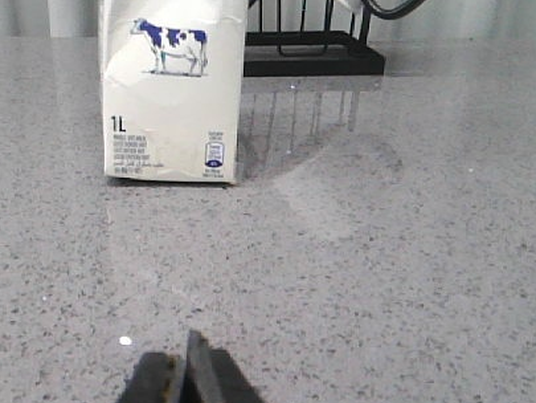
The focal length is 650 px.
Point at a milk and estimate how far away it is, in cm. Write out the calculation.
Location: (172, 8)
Edges: (101, 66), (242, 68)
Size in pixels = √((242 − 101)² + (68 − 66)²) = 141 px
Actual size ≈ 7.2 cm
Distance from the camera = focal length × actual size / size in pixels = 650 × 7.2 / 141 = 33.2 cm
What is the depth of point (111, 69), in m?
0.334
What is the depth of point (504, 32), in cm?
73.9
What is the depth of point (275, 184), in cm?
36.9
